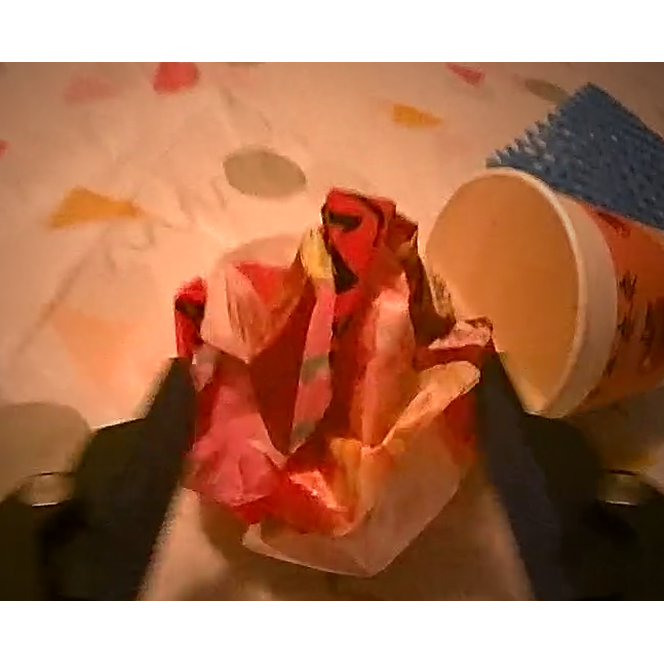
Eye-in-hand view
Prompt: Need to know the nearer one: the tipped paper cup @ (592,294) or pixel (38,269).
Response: The tipped paper cup @ (592,294)

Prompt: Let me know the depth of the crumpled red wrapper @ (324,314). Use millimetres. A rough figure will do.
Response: 103 mm

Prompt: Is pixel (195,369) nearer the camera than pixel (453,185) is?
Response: Yes

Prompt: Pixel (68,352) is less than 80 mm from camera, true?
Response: No

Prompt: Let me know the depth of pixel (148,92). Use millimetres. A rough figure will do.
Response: 250 mm

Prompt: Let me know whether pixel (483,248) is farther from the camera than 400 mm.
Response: No

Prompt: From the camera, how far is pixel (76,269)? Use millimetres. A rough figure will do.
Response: 181 mm

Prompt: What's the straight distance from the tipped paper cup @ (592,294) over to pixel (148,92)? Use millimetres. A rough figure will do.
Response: 205 mm

